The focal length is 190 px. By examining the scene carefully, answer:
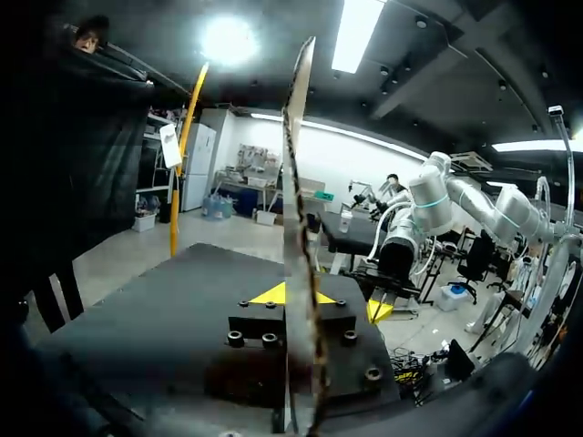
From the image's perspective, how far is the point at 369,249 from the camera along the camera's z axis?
4.201 ft

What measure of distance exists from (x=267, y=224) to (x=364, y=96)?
3.615 m

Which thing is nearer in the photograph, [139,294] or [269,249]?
[139,294]

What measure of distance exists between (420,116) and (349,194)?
8.971ft

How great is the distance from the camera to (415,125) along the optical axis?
3.884m

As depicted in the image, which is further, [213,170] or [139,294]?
[213,170]

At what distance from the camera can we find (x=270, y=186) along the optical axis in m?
4.516

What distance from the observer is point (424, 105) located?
2807mm

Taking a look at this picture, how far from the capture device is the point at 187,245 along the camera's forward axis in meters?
2.277

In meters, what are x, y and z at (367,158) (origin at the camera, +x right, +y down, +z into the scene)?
(1.936, -1.427, 4.602)

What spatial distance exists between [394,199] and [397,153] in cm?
410.7

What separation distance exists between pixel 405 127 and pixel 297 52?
343.6cm

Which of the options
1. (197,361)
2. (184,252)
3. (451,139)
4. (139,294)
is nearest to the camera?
(197,361)

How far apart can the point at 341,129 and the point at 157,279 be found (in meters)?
4.838

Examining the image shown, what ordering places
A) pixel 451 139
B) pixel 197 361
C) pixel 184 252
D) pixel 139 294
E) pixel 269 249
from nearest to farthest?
pixel 197 361 < pixel 139 294 < pixel 184 252 < pixel 269 249 < pixel 451 139

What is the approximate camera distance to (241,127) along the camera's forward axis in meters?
4.787

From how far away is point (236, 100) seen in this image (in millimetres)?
4367

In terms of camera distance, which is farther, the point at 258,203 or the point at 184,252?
the point at 258,203

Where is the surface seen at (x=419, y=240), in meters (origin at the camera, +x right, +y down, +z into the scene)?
(0.319, 0.069, 0.407)

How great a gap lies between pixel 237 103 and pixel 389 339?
5.608 meters

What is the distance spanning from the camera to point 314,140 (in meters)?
4.676

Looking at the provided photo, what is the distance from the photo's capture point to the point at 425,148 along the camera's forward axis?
4170 millimetres

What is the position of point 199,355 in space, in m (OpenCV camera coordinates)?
(-0.172, 0.263, 0.252)
